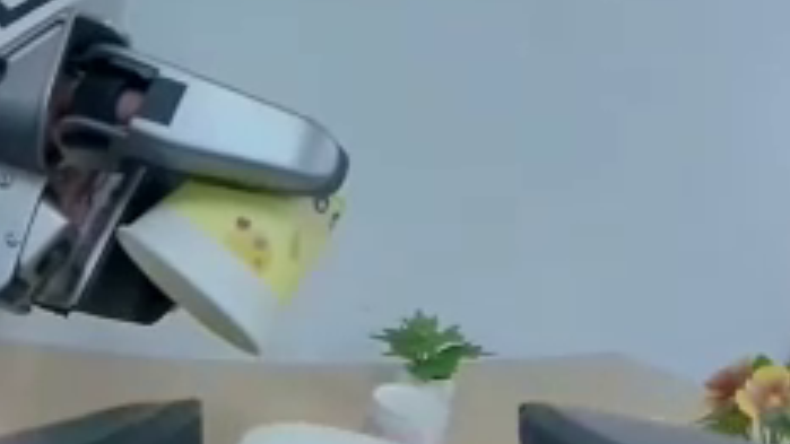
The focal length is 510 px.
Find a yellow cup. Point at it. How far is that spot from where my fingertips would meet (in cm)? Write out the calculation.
Where the fingertips would meet: at (322, 396), depth ≈ 10.7 cm
Yellow cup: at (222, 252), depth ≈ 17.8 cm
Forward = object depth - fingertip depth = 17.8 - 10.7 = 7.1 cm
Right of the fingertips ≈ -4.0 cm
Down from the fingertips ≈ -1.9 cm
Total distance = sqrt(forward^2 + right^2 + down^2) = sqrt(7.1^2 + (-4.0)^2 + (-1.9)^2) = 8.4 cm
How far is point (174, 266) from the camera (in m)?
0.172
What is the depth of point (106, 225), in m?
0.197
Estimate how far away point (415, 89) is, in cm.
70.8
